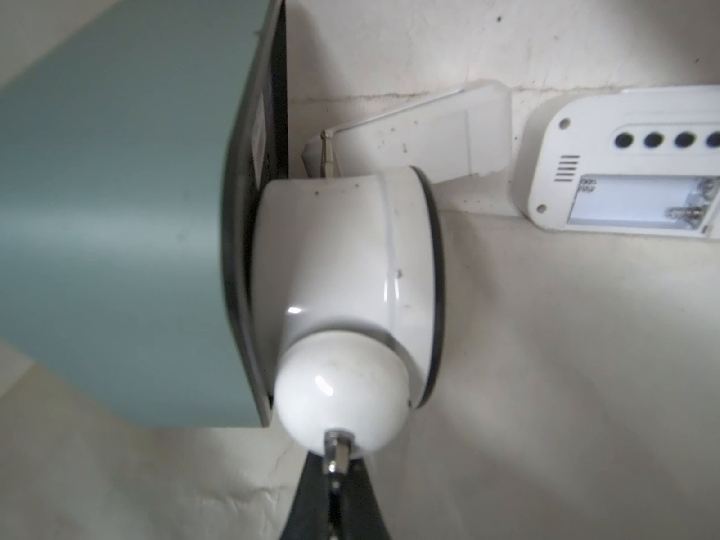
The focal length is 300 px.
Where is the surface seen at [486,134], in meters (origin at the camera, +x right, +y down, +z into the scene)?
(0.050, -0.051, 0.128)

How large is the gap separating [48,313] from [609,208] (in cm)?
19.0

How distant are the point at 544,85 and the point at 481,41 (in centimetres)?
3.3

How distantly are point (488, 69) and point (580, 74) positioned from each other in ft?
0.119

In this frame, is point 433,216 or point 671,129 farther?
point 671,129

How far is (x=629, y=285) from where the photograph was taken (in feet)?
0.506

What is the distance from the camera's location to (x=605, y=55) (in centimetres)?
13.2

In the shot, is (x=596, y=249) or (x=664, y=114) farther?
(x=596, y=249)

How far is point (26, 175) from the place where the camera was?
4.4cm

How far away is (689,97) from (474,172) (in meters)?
0.071

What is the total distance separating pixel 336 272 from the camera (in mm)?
81

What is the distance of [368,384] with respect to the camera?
7.1cm

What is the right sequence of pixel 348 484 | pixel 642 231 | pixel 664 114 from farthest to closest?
1. pixel 642 231
2. pixel 664 114
3. pixel 348 484

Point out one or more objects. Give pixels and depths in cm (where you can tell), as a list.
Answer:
- canvas bag (518, 374)
- alarm clock (349, 280): 8.0 cm
- teal clock (95, 210): 4.3 cm

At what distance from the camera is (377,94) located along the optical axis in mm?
148

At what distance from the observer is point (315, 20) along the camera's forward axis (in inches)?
5.29

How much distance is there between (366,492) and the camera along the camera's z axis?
0.069 m

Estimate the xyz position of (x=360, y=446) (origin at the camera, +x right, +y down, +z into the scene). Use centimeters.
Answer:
(0.0, 4.0, 7.4)
